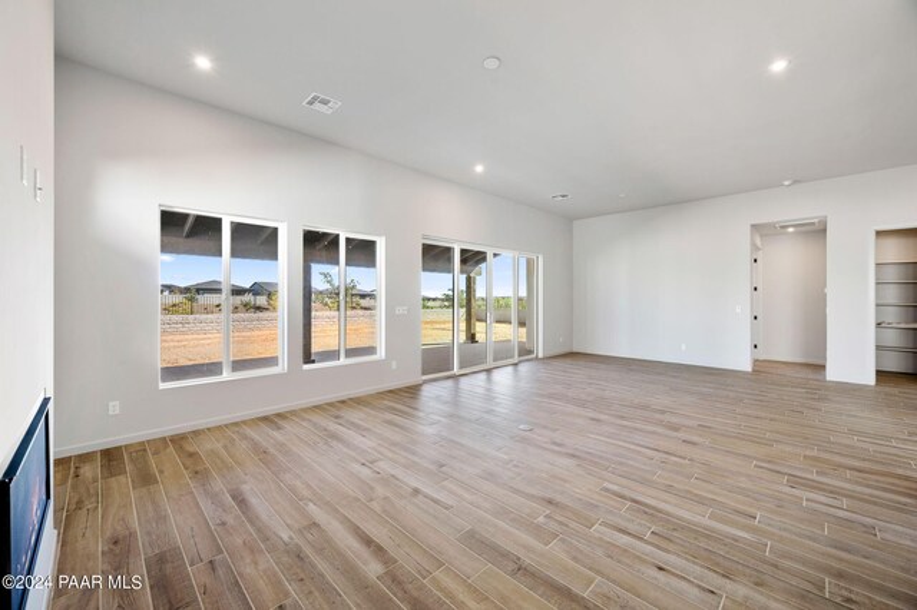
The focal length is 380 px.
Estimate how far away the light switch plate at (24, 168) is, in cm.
143.1
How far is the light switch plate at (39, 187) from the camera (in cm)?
178.1
